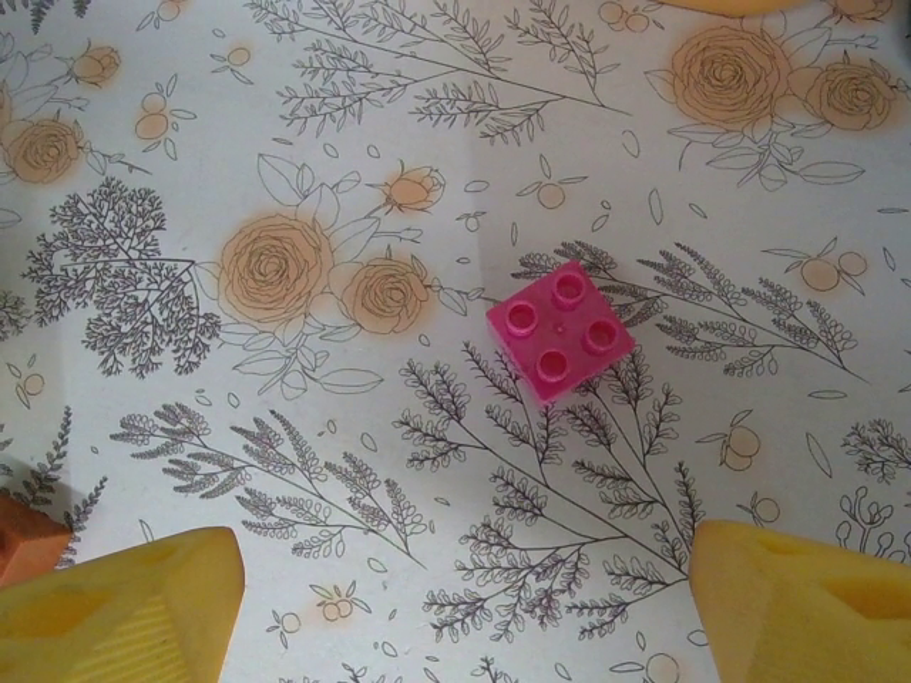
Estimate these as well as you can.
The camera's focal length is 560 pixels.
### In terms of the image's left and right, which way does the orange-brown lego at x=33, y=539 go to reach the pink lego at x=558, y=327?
Right

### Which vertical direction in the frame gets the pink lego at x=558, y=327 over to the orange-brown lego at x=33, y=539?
Down

